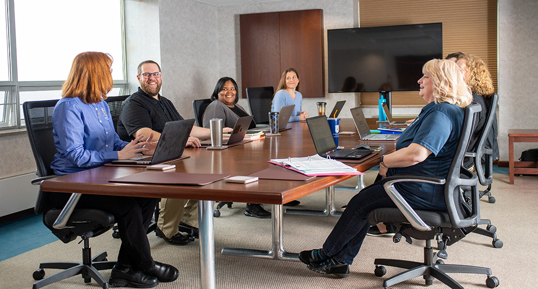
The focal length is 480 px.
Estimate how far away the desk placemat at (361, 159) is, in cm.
229.1
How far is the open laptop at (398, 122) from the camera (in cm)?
441.0
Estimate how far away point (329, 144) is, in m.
2.52
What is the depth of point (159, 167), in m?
2.18
